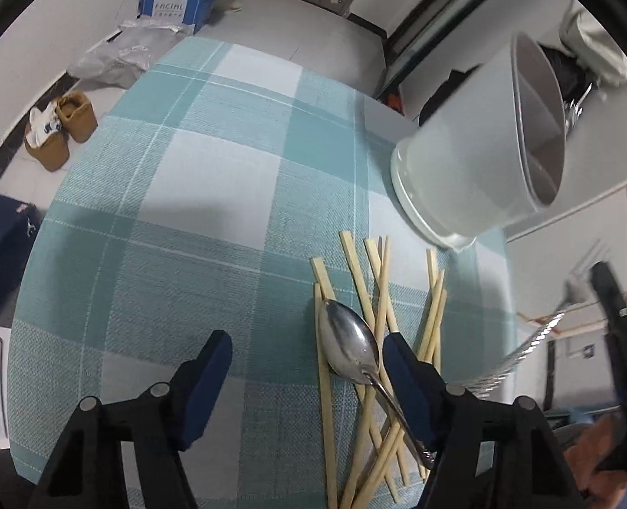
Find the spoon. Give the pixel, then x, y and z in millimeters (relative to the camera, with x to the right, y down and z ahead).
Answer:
(351, 343), at (20, 46, 134)

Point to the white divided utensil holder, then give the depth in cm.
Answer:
[479, 160], 13.7 cm

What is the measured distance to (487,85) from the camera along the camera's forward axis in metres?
0.12

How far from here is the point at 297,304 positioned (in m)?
0.15

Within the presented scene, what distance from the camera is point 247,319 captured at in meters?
0.13

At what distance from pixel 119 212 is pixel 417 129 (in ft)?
1.00

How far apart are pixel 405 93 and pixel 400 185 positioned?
1.14 m

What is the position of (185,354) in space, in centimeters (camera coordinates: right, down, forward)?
(-6.1, 4.8, 11.2)

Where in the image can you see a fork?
(579,286)

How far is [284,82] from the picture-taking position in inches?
8.10

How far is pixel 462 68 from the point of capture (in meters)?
0.67

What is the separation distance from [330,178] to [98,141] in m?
0.17

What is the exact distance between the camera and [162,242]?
0.406 ft

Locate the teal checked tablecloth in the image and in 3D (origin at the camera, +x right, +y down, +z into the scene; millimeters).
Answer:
(196,235), at (-62, -11, 133)

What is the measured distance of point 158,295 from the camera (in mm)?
115

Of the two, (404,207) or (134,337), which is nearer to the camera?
(134,337)

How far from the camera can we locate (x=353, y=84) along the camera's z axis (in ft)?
3.54

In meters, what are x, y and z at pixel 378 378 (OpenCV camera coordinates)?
(0.037, 0.068, 0.135)

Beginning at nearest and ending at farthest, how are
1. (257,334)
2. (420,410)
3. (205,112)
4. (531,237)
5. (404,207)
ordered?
(420,410) → (257,334) → (205,112) → (404,207) → (531,237)

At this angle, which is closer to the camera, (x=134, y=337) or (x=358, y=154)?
(x=134, y=337)

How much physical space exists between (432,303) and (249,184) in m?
0.16
